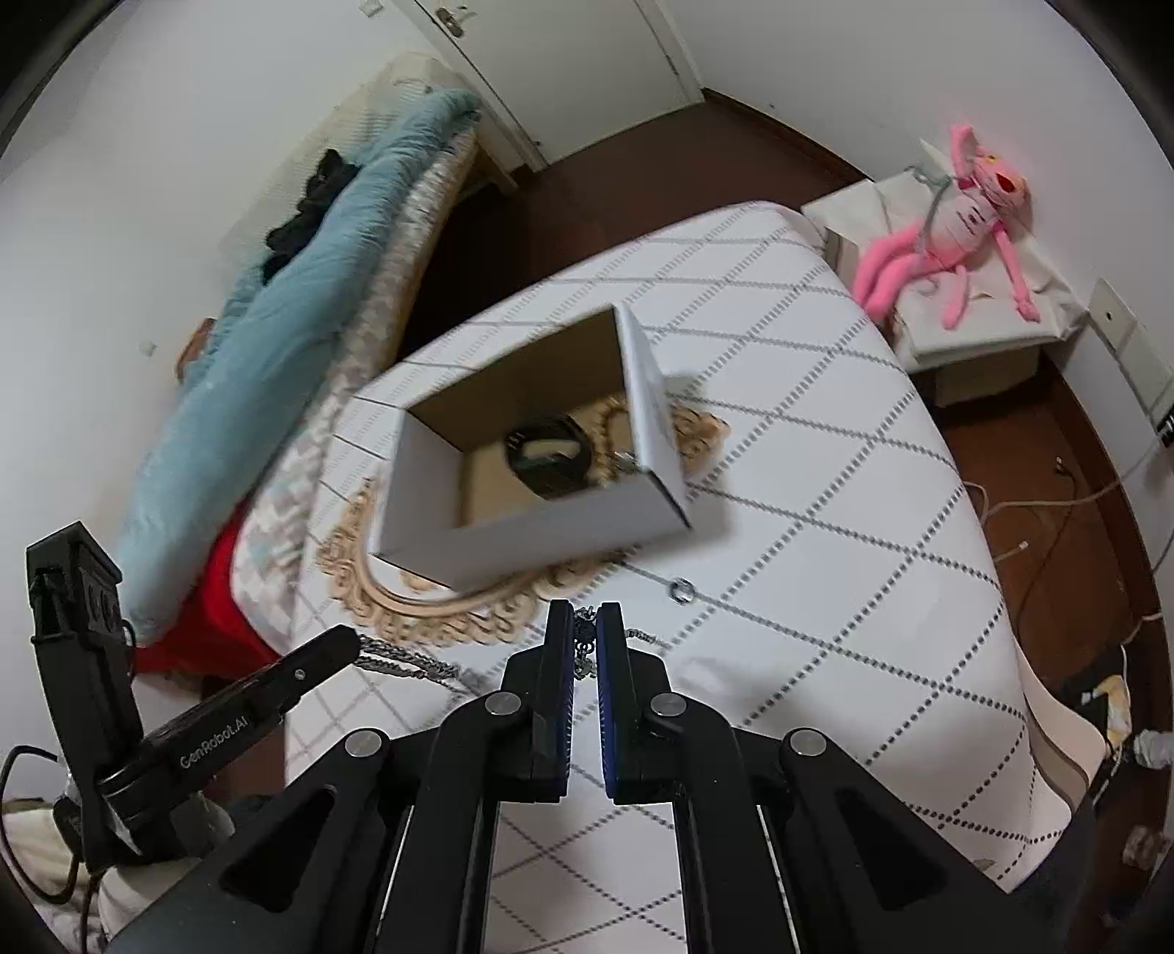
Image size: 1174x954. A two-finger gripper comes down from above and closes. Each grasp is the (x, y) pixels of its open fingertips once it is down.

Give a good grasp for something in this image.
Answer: [[606, 415], [699, 382]]

